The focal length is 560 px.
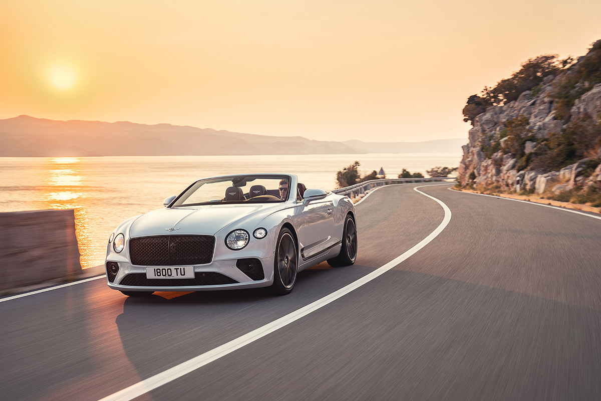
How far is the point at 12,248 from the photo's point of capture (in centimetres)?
738

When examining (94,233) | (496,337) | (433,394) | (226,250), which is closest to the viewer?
(433,394)

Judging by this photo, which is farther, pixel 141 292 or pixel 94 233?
pixel 94 233

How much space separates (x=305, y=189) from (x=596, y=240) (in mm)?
6522

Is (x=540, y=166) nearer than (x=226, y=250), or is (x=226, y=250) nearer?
(x=226, y=250)

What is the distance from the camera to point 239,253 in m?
6.02

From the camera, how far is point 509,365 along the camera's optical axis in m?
4.03

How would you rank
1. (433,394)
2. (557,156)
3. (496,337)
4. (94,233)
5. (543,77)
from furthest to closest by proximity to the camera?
(543,77) > (94,233) > (557,156) > (496,337) > (433,394)

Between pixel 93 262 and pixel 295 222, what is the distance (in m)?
18.9

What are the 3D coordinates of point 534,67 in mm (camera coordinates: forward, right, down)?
(68250, 28361, -16046)

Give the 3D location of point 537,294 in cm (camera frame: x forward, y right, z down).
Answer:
(639, 269, 107)

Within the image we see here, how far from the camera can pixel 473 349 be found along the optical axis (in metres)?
4.43

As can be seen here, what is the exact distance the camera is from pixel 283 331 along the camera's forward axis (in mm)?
5016

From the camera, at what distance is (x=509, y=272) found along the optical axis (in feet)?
25.7

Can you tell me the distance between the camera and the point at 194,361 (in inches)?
165

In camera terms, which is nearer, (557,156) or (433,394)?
(433,394)

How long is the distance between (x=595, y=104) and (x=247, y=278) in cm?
3660

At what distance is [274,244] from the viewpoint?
6.34m

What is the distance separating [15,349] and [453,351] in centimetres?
358

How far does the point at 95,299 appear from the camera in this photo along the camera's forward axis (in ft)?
21.8

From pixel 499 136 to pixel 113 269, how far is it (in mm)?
54307

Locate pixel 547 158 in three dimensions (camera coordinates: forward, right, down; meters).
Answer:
(33.62, 14.72, -2.53)

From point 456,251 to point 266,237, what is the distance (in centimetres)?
479
